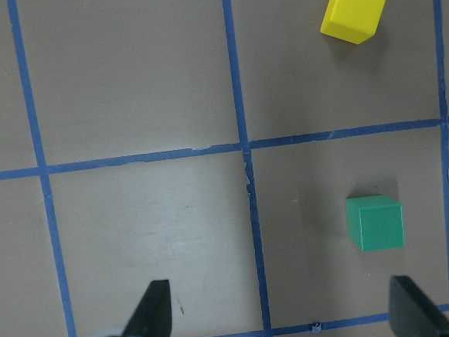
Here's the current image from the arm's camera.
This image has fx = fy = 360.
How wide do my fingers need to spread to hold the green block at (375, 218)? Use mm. 64 mm
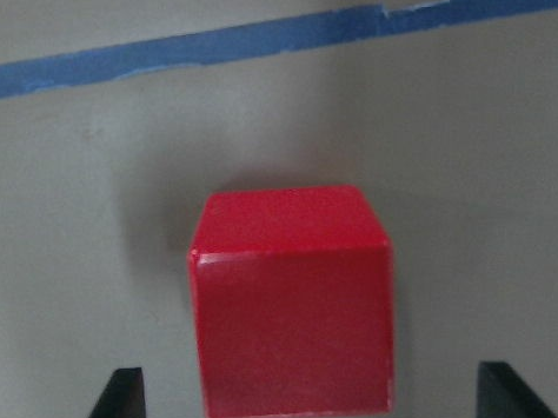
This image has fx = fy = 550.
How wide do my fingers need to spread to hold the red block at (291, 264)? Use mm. 48 mm
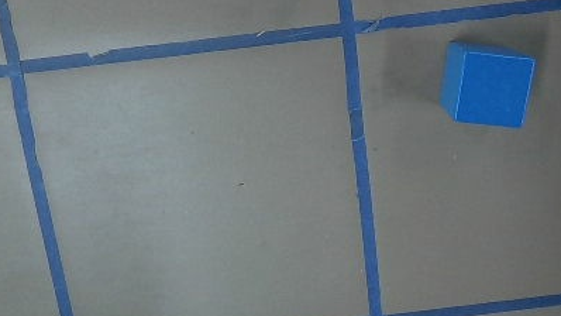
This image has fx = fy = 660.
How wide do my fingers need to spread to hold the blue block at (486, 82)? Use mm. 63 mm
